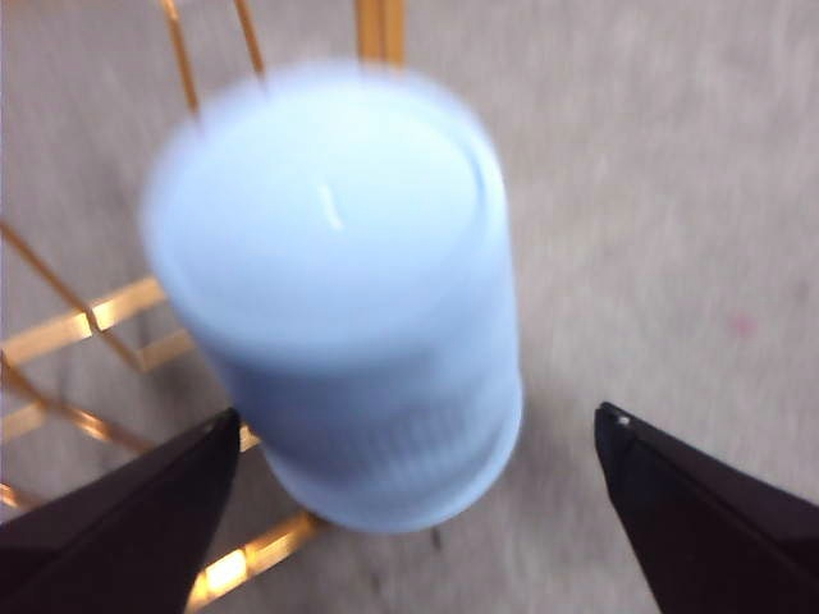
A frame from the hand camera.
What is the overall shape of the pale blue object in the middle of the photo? It is roughly a cylinder with a round, flat end.
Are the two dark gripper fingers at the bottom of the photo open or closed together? They are open, with a wide gap between them.
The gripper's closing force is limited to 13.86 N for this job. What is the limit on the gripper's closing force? 13.86 N
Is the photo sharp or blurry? Blurry, with motion blur
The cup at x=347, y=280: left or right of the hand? Left!
